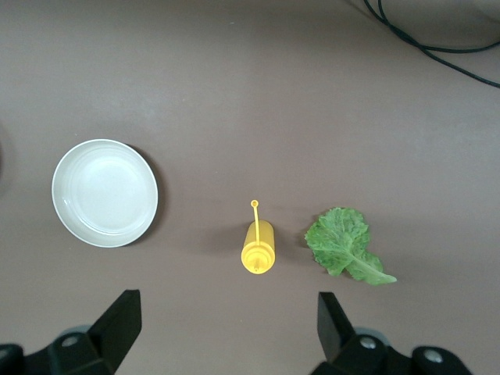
**Question:** Left or right of the gripper: the lettuce leaf?
**Answer:** right

**Question:** how far do the fingers have to go forward to get to the lettuce leaf
**Answer:** 36.7 cm

**Question:** How far away does the yellow squeeze bottle sit from the point where this was shot?
**Answer:** 41.2 cm

**Question:** How far must I translate sideways so my jaws align with the yellow squeeze bottle?
**Answer:** 2.1 cm to the right

